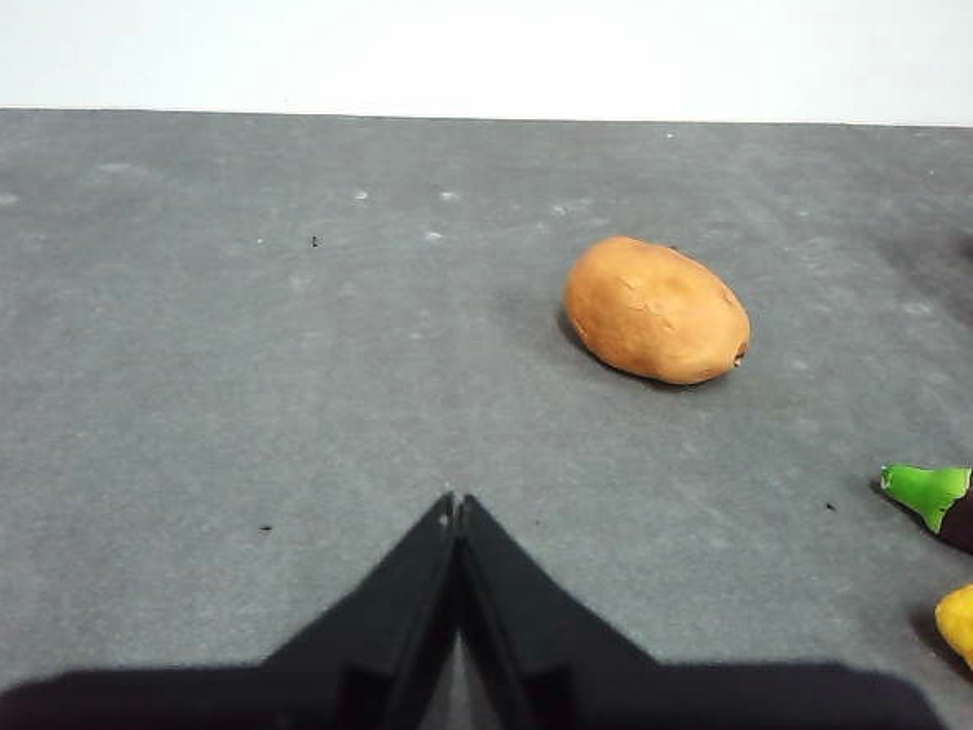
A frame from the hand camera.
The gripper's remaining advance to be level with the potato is 21.0 centimetres.
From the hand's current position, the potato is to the right.
